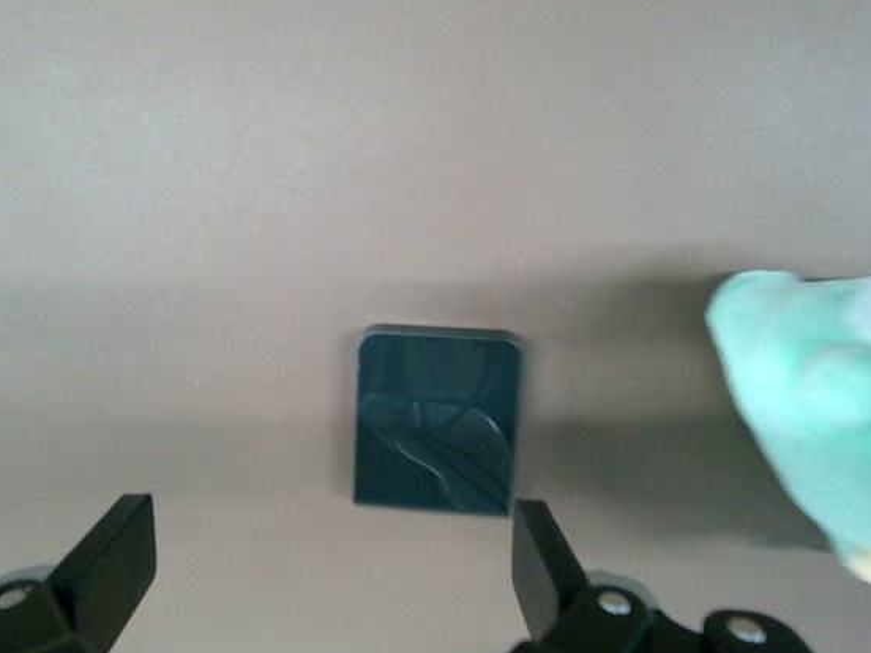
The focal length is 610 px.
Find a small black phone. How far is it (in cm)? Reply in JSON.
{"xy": [436, 417], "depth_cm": 27.5}
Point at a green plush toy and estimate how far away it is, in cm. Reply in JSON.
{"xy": [802, 398], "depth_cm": 18.7}
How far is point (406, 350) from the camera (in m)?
0.272
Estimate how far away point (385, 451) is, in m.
0.280
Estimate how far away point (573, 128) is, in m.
0.262
